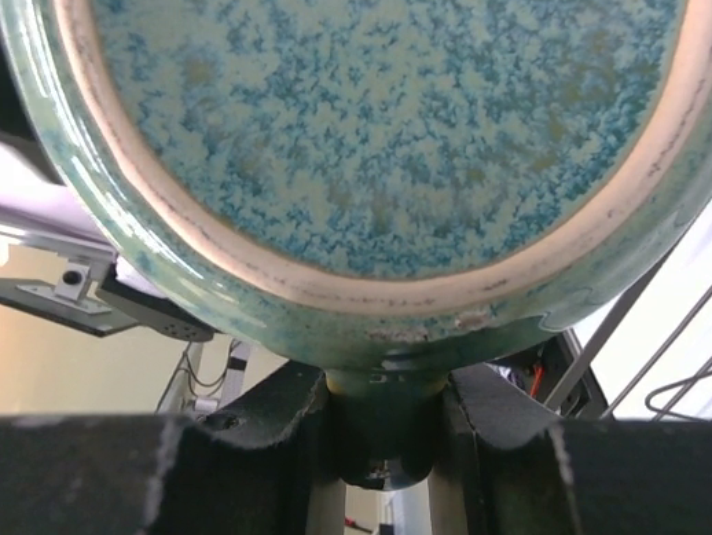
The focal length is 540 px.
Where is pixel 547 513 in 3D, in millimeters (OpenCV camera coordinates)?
(13, 16, 35)

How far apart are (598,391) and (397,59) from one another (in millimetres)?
463

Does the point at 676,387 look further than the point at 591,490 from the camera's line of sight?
Yes

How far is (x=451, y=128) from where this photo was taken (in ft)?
0.198

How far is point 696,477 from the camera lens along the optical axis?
30mm

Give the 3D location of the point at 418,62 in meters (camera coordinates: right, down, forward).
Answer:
(0.007, -0.023, 0.060)

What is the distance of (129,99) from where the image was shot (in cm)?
6.3

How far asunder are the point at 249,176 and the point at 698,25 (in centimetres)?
5.4

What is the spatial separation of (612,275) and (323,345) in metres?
0.037

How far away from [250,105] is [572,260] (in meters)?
0.042

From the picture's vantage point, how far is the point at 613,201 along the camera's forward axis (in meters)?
0.060

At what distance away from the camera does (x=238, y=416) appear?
76mm

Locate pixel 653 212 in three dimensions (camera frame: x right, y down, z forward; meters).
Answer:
(0.035, -0.007, 0.061)

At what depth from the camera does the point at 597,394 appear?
0.455 meters

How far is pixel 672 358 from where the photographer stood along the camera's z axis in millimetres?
381

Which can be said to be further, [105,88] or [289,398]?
[289,398]

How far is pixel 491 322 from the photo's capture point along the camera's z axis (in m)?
0.066

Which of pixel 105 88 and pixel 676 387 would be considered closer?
pixel 105 88

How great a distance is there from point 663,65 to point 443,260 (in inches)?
1.31

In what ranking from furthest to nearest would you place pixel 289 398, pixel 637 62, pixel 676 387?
pixel 676 387 → pixel 289 398 → pixel 637 62

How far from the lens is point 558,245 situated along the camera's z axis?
62 mm

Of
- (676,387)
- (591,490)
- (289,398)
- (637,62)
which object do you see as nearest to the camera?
(591,490)

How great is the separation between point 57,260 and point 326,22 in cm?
92.8
